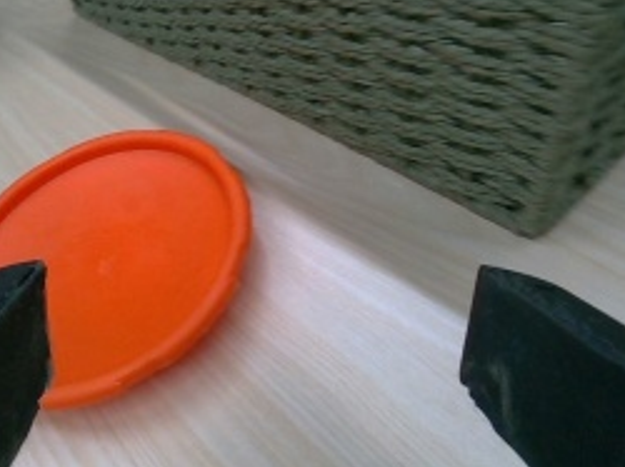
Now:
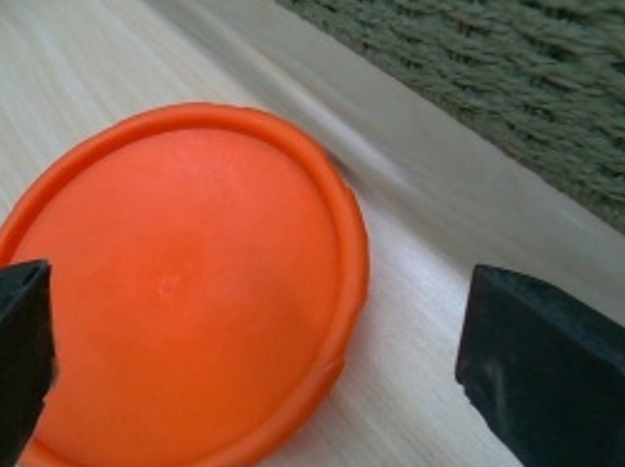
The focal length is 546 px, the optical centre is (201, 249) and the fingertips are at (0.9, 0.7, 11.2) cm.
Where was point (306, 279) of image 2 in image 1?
[208, 238]
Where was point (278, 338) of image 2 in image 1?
[190, 282]
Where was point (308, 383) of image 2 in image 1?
[212, 295]
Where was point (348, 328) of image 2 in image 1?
[238, 257]
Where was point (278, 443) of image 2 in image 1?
[190, 342]
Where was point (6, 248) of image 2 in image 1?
out of view
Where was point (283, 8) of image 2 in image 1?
[189, 70]
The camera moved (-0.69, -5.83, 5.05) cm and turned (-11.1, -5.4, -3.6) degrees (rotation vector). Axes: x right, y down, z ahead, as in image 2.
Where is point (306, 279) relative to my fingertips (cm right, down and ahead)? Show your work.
In image 1: (208, 238)
Lens distortion: small
With the camera's turn undone = (208, 238) rotated by (11.1, 5.4, 3.6) degrees = (265, 132)
Shift in y = 132 - 279 = -147 px
Pixels from centre = 132 - 249 = -117 px
Depth = (focal length * move down - pixels from centre * move ahead) / shift = (546 * (-5.83) - (-117) * 5.05) / (-147) = (-3183.18 - (-590.85)) / (-147) = -2592.33 / (-147) = 17.6 cm
Right of the camera = (x - centre x) * depth / focal length = (306 - 201) * 17.6 / 546 = 3.4 cm
Down from the camera = (y - centre y) * depth / focal length = (279 - 249) * 17.6 / 546 = 1.0 cm
From the fingertips = (right, down, depth) - fingertips = (3.4, 1.0, 17.6) - (0.9, 0.7, 11.2) = (2.5, 0.3, 6.4) cm
Is that point where the fingertips would close? no
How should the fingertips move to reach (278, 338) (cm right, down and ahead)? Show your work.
In image 1: (190, 282)
Lens distortion: small
With the camera's turn undone = (190, 282) rotated by (11.1, 5.4, 3.6) degrees = (243, 177)
Shift in y = 177 - 338 = -161 px
Pixels from centre = 177 - 249 = -72 px
Depth = (focal length * move down - pixels from centre * move ahead) / shift = (546 * (-5.83) - (-72) * 5.05) / (-161) = (-3183.18 - (-363.6)) / (-161) = -2819.58 / (-161) = 17.5 cm
Right of the camera = (x - centre x) * depth / focal length = (278 - 201) * 17.5 / 546 = 2.5 cm
Down from the camera = (y - centre y) * depth / focal length = (338 - 249) * 17.5 / 546 = 2.9 cm
From the fingertips = (right, down, depth) - fingertips = (2.5, 2.9, 17.5) - (0.9, 0.7, 11.2) = (1.6, 2.2, 6.3) cm
Is that point where the fingertips would close? no
